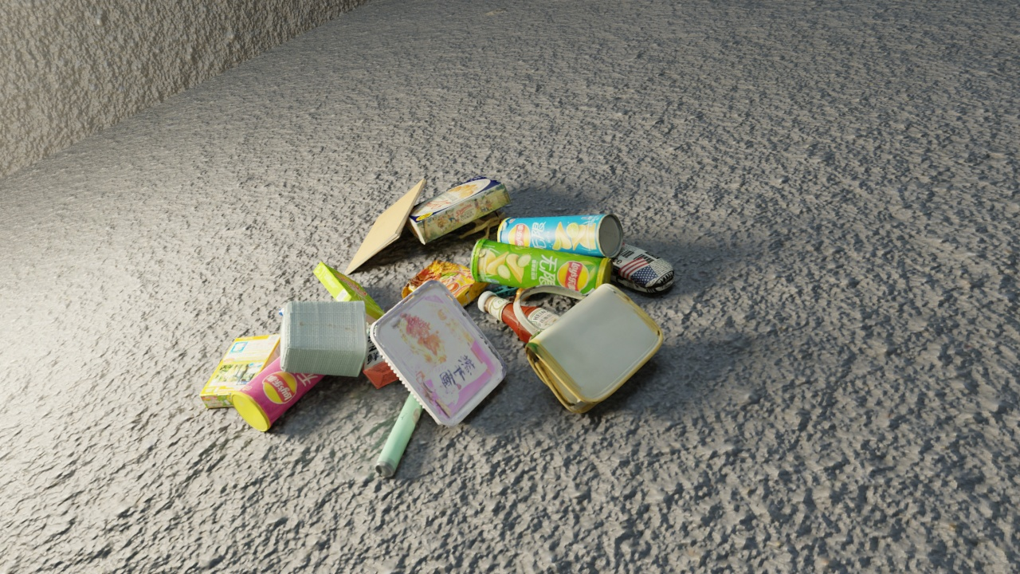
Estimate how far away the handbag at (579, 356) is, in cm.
97.1
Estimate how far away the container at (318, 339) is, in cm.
104.8
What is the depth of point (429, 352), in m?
0.966
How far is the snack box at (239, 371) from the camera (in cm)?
115.6
